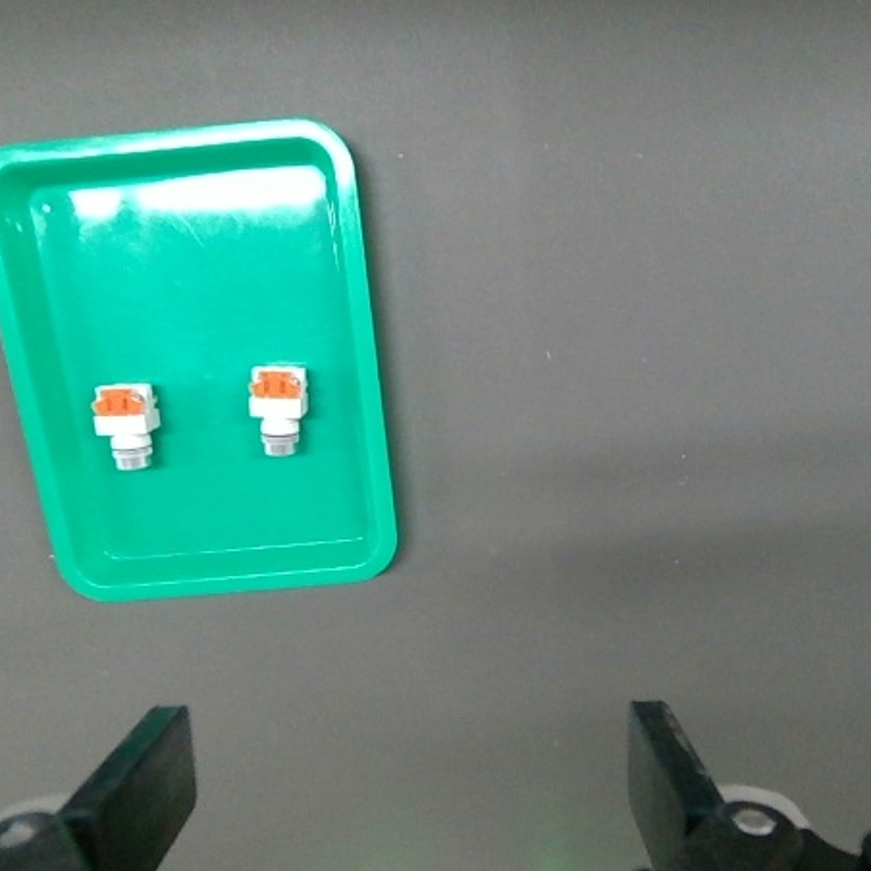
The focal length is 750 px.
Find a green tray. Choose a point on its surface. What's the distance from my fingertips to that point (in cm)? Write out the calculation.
Where the fingertips would meet: at (413, 753), depth ≈ 16.4 cm
Green tray: at (182, 259), depth ≈ 54.1 cm
Forward = object depth − fingertip depth = 54.1 − 16.4 = 37.7 cm
Right of the fingertips ≈ -19.2 cm
Down from the fingertips ≈ -21.6 cm
Distance = √(forward² + right² + down²) = √(37.7² + (-19.2)² + (-21.6)²) = 47.5 cm
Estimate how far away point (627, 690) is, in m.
0.631
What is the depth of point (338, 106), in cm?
51.5
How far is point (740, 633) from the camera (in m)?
0.617
